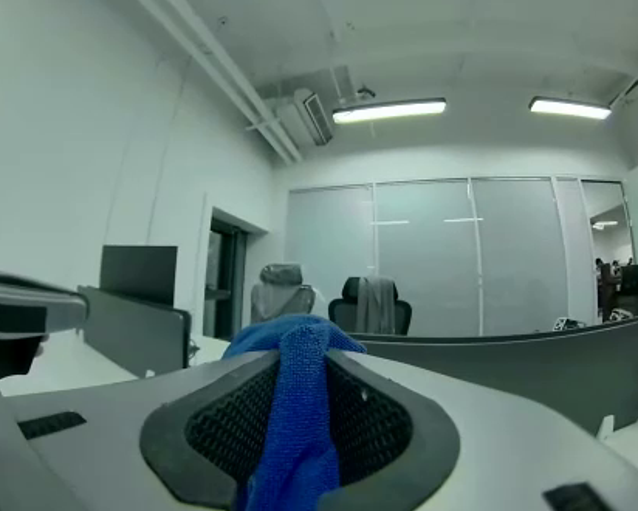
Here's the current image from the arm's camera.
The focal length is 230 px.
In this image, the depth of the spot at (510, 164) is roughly 232.7 centimeters.
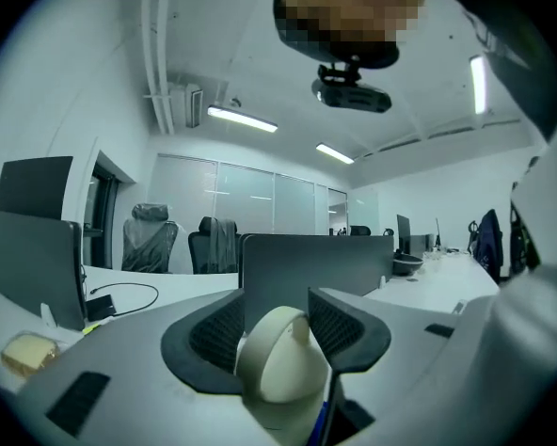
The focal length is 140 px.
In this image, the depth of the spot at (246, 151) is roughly 271.4 centimeters.
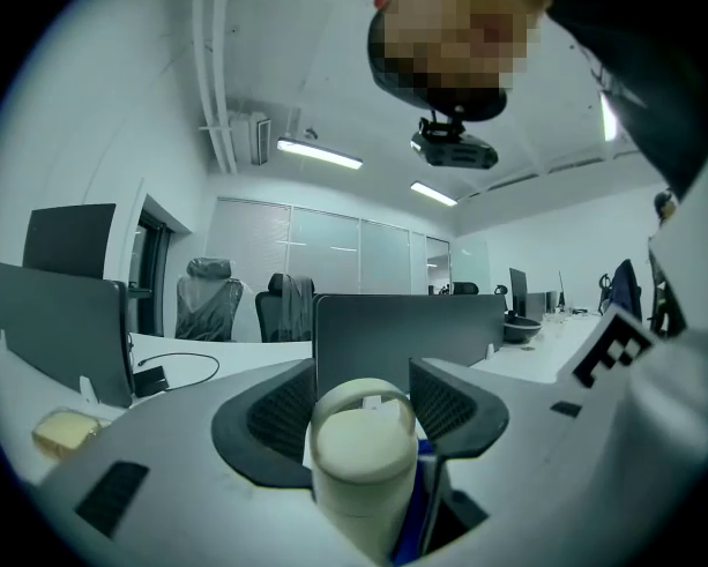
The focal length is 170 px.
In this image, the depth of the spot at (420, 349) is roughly 40.4 centimeters.
